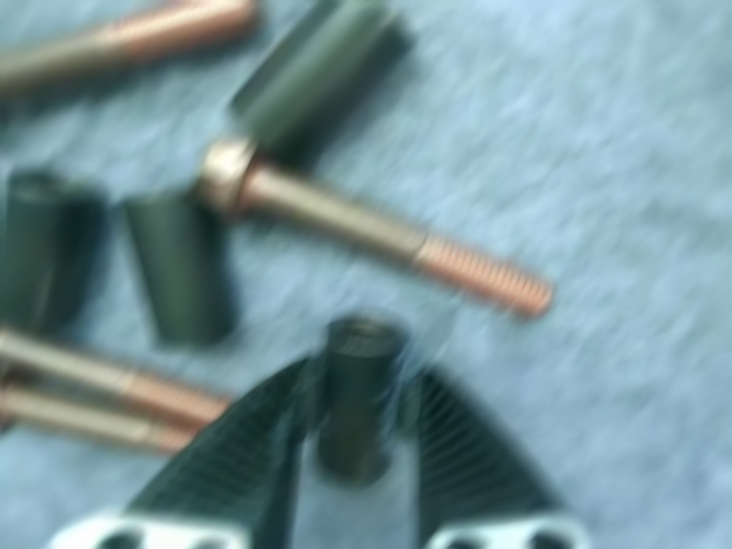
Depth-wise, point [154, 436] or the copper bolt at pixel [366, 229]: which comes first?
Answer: The copper bolt at pixel [366, 229].
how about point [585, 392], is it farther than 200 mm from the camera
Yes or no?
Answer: No.
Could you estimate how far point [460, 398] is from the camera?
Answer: 108 mm.
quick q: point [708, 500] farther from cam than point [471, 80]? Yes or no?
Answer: Yes.
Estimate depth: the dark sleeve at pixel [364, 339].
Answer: 109 mm.
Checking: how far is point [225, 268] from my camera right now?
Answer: 118 mm.
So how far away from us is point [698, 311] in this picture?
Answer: 108 mm.
